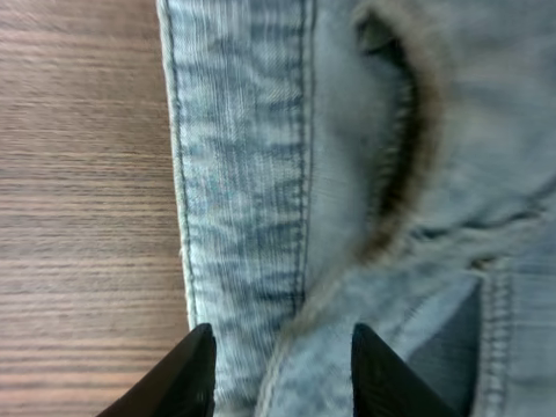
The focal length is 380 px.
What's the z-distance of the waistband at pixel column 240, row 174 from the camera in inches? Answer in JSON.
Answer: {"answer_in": 4.5}
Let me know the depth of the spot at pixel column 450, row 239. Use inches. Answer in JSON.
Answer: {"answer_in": 5.1}
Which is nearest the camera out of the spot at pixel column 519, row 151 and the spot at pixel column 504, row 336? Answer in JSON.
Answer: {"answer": "spot at pixel column 519, row 151"}
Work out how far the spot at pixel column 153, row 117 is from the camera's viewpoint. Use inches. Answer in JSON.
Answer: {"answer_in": 4.3}
